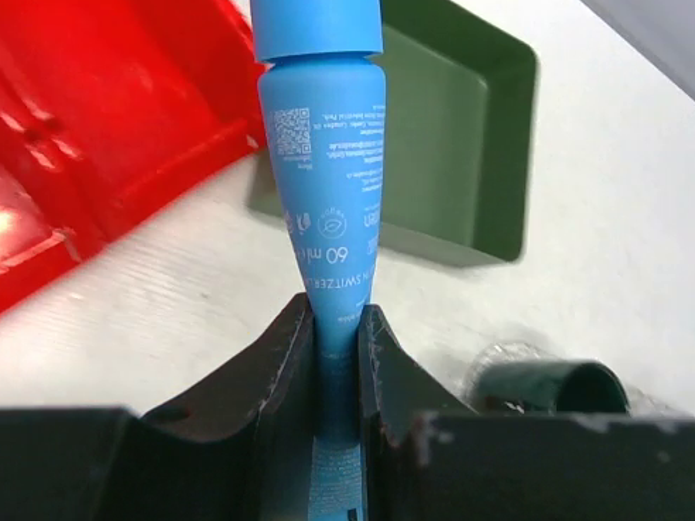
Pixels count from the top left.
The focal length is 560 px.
Weighing point <397, 144> against point <579, 298> for camera distance, the nearer is point <397, 144>.
Weighing point <280, 281> against point <548, 172> for camera distance, the nearer is point <280, 281>.
Weighing point <343, 326> against point <620, 276> for camera distance, the nearer is point <343, 326>.
Point <642, 122> appears at a camera distance of 61 centimetres.
